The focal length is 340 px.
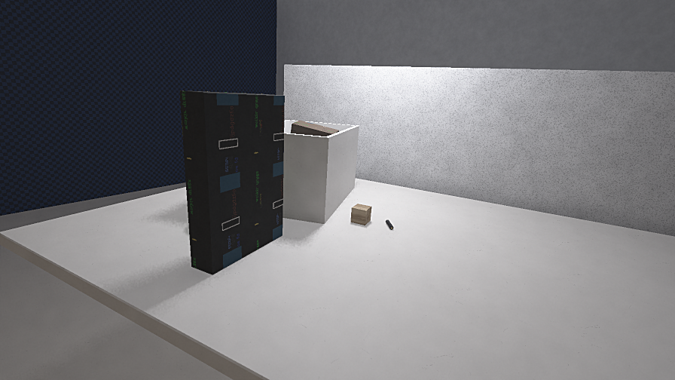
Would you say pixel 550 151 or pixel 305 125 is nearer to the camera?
pixel 305 125

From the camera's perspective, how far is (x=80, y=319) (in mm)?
1757

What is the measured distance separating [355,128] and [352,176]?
0.17 m

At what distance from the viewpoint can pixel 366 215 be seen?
0.86m

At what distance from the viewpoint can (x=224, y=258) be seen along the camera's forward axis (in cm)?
61.1

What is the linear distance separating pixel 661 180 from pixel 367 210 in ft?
2.75

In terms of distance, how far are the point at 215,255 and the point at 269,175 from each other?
189mm

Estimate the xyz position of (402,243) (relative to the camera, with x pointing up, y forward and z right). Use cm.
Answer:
(-12.3, 76.7, 14.9)

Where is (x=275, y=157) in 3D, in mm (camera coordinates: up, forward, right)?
(68, 694, -129)

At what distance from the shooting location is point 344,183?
40.74 inches

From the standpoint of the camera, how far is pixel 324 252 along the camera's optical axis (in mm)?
704

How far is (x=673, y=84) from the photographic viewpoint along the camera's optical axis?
88.6 cm

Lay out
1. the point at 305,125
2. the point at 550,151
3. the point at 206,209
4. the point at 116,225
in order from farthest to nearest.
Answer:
1. the point at 550,151
2. the point at 305,125
3. the point at 116,225
4. the point at 206,209

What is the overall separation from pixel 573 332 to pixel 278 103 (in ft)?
2.07

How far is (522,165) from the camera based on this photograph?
109.3 centimetres

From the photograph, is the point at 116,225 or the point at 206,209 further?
the point at 116,225

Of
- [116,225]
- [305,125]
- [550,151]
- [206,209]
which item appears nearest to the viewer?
[206,209]

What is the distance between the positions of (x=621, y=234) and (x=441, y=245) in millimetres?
551

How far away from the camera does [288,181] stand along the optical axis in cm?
84.9

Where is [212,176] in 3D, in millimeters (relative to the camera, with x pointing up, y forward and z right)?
(22, 551, -206)

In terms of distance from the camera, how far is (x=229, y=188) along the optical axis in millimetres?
591

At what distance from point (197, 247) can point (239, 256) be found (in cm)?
8.3

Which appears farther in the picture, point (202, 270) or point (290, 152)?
point (290, 152)
